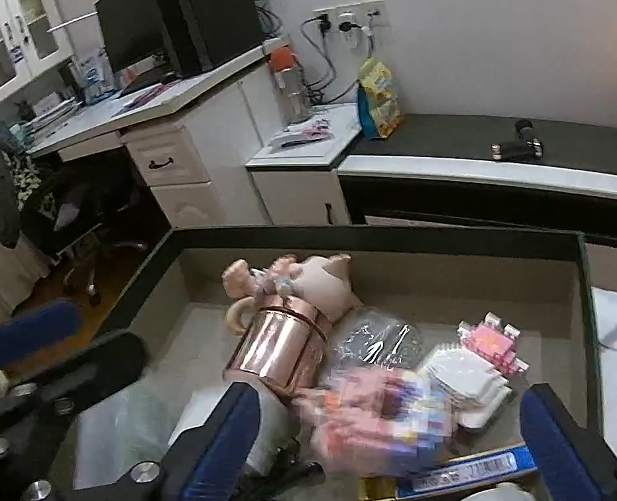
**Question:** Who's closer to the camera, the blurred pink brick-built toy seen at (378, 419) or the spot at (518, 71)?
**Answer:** the blurred pink brick-built toy seen at (378, 419)

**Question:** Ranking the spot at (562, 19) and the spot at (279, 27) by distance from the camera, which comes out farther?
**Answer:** the spot at (279, 27)

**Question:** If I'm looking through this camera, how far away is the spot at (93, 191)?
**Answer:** 164.7cm

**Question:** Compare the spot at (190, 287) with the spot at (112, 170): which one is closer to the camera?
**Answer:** the spot at (190, 287)

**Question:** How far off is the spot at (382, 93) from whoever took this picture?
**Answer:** 110.3cm

